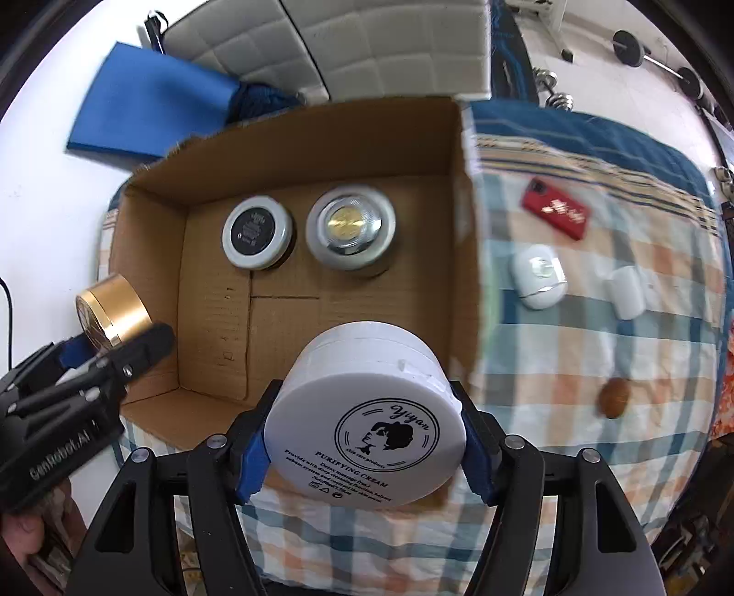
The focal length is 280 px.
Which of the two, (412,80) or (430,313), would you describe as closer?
(430,313)

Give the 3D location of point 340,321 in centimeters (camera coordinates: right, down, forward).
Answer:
(-2.0, 0.9, 25.4)

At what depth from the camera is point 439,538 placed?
226 mm

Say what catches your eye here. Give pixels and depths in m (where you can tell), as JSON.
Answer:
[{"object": "dark lid", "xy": [257, 239], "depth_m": 0.246}, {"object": "brown nut-like ball", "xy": [613, 397]}, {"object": "small white jar", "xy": [626, 287]}, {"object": "red phone-like case", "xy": [555, 209], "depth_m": 0.208}, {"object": "white round case", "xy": [539, 275], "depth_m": 0.216}, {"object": "white cream jar", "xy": [367, 422], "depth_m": 0.082}]

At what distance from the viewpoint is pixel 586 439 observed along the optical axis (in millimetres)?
196

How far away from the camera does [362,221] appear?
0.642ft

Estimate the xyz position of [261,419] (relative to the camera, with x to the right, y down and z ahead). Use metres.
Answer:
(-0.035, 0.037, 0.088)

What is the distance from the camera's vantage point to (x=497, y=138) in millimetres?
216

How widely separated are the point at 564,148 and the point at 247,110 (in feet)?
2.407

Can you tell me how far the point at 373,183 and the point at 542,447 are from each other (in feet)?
0.993

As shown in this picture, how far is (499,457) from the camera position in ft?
0.219

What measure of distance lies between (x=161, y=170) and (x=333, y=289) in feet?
0.745

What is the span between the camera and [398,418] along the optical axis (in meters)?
0.081

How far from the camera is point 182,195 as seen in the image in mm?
272

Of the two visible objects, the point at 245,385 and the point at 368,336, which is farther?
the point at 245,385

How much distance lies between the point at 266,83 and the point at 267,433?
0.883 m

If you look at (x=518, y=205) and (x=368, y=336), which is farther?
(x=518, y=205)

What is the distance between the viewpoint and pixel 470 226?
5.66 inches
